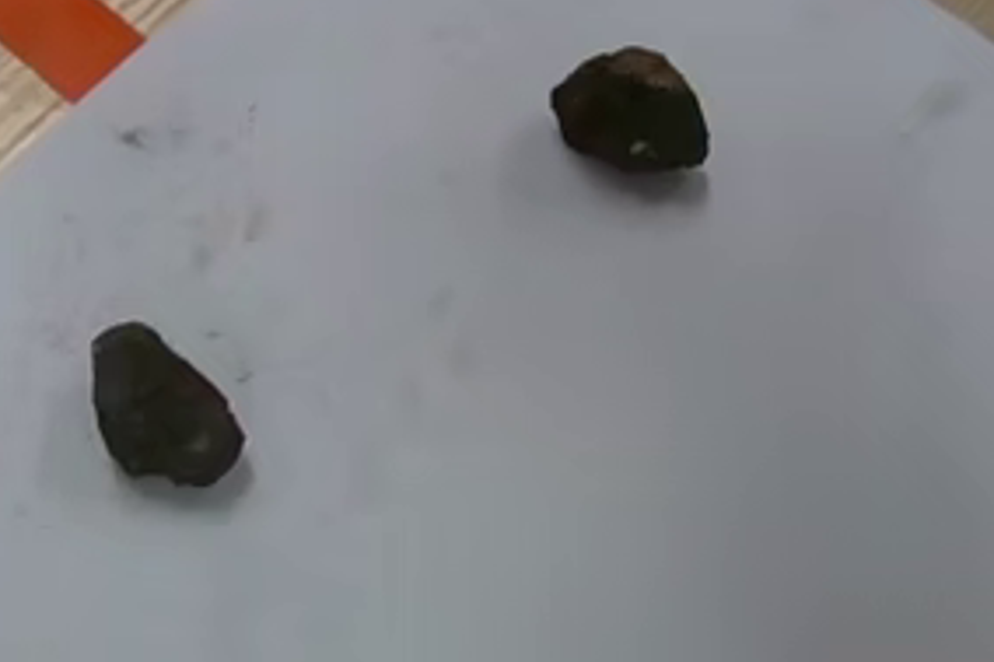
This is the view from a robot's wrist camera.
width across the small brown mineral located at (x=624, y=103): 2.4 centimeters.
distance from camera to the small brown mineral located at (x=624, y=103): 24.2 centimeters.
